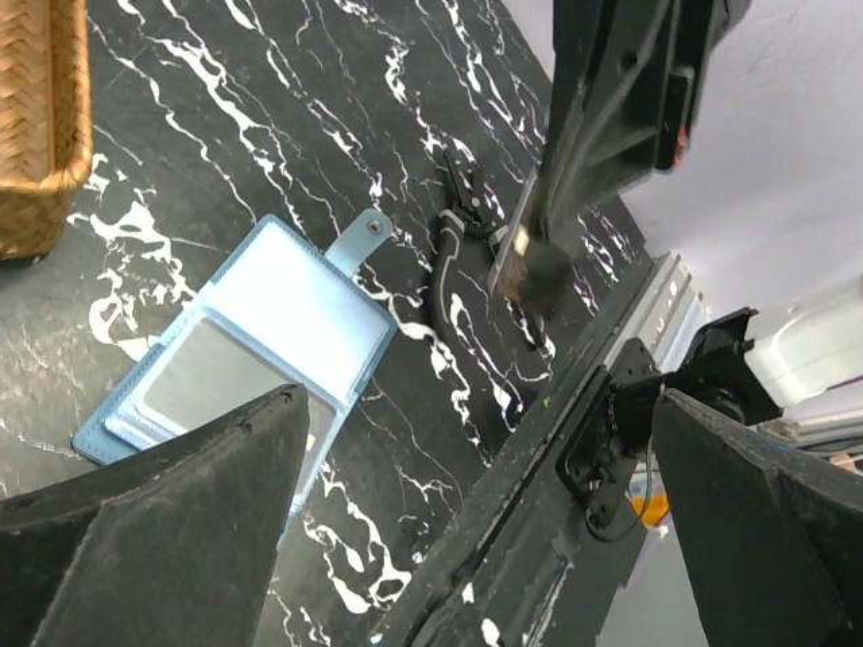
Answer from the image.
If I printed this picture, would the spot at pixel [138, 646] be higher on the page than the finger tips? no
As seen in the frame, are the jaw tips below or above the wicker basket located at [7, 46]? below
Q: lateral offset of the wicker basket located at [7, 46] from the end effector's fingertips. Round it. left by 22 centimeters
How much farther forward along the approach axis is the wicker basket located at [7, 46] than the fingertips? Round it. approx. 19 centimeters
